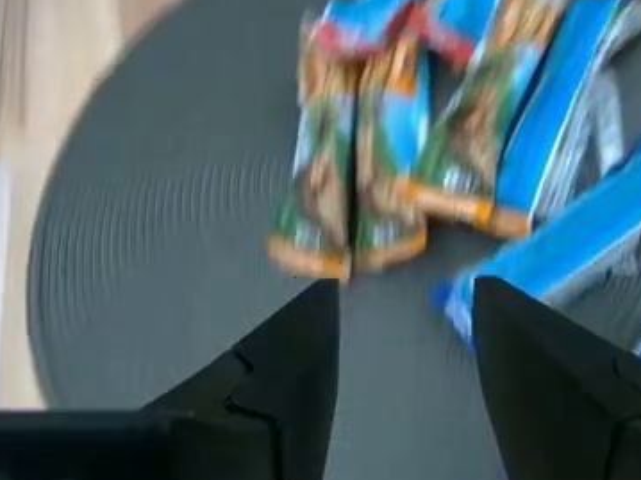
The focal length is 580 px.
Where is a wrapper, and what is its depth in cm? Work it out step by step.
Pixel: (395, 75)
Opposite edges: (357, 152), (416, 152)
Span in pixels = 416 - 357 = 59 px
True span ≈ 2.7 cm
Distance = focal length * true span / span in pixels = 580 * 2.7 / 59 = 26.5 cm
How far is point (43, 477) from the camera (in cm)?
3.5
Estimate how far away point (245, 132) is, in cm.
31.9
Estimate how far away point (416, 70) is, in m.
0.278
